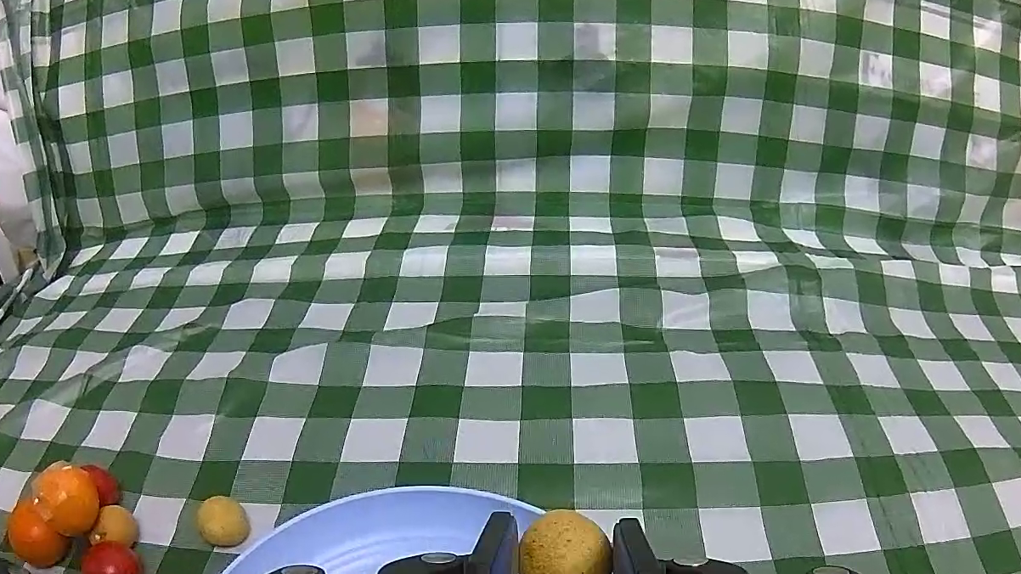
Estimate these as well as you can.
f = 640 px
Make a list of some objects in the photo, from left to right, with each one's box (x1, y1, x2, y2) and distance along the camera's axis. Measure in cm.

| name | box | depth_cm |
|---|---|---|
| orange round fruit | [32, 464, 100, 537] | 24.1 |
| red cherry tomato | [82, 464, 121, 507] | 28.0 |

